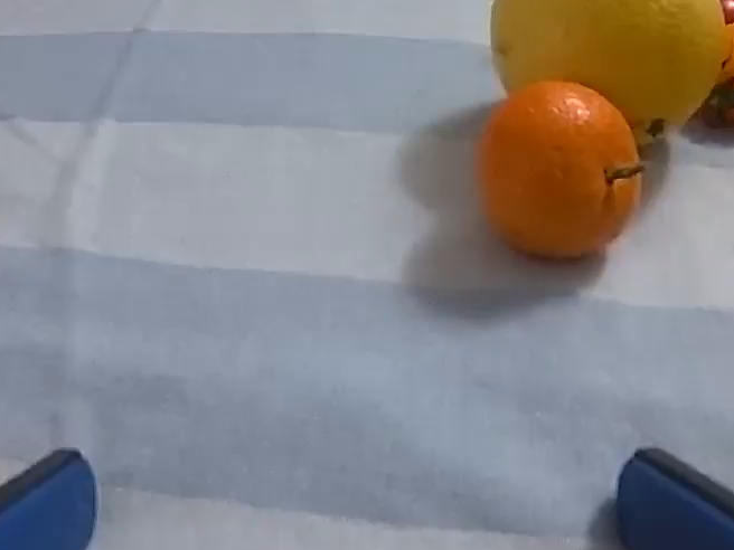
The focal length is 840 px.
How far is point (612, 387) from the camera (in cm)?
17.5
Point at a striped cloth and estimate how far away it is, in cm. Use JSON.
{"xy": [139, 192], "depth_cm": 22.8}
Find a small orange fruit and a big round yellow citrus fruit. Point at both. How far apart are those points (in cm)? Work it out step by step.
Small orange fruit: pixel (556, 152), depth ≈ 18.4 cm
Big round yellow citrus fruit: pixel (605, 6), depth ≈ 19.8 cm
Difference across the image ≈ 4.4 cm
Depth difference = 19.8 - 18.4 = 1.4 cm
Total distance = √(difference across the image² + depth difference²) = √(4.4² + 1.4²) = 4.6 cm
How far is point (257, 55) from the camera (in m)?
0.287
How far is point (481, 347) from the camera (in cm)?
18.4
